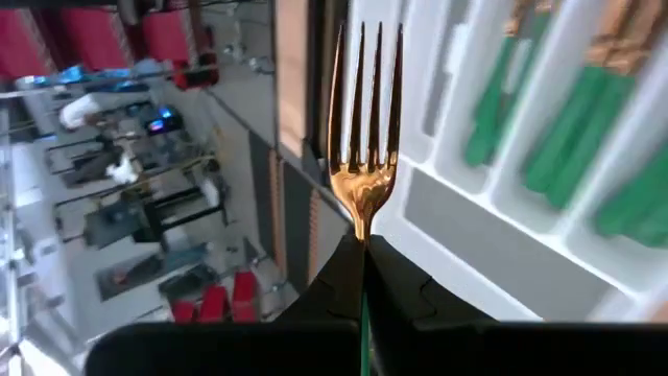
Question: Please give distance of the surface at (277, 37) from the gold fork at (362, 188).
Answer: 48.7 cm.

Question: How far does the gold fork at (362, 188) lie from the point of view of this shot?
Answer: 10.9 cm.

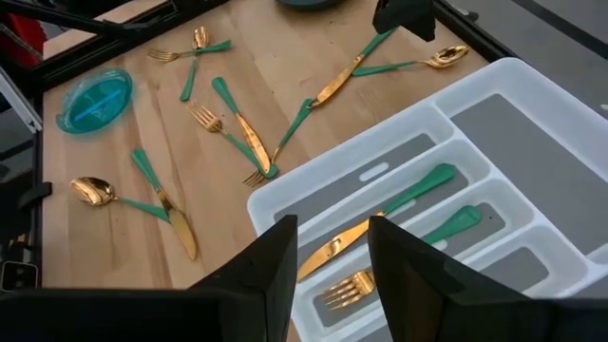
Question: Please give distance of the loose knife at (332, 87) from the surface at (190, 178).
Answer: 25.7 cm.

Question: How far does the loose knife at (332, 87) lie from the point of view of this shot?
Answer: 48.0 cm.

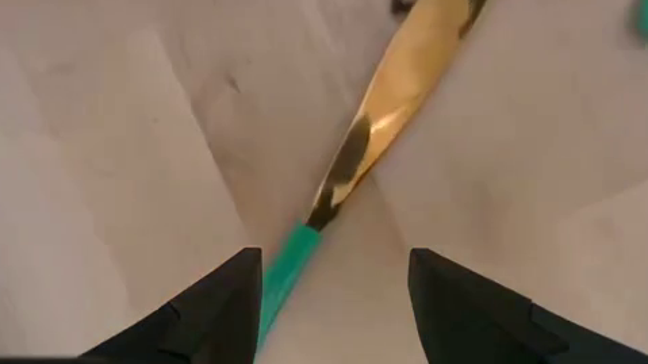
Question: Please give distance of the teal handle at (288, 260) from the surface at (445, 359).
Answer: 7.1 cm.

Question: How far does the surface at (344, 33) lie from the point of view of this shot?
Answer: 14.5 cm.

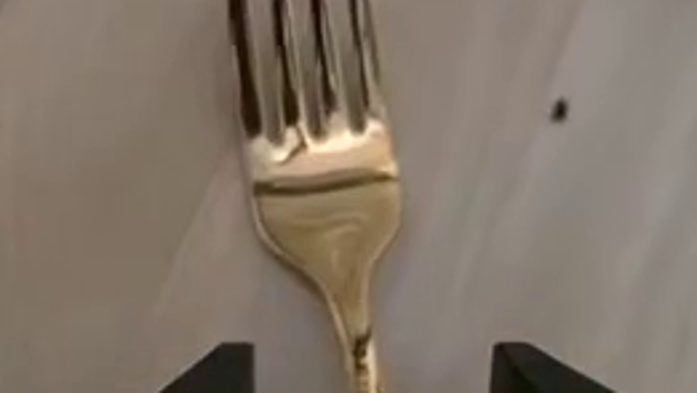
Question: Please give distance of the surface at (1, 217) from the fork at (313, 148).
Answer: 5.3 cm.

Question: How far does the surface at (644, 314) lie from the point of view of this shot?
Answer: 14.6 cm.

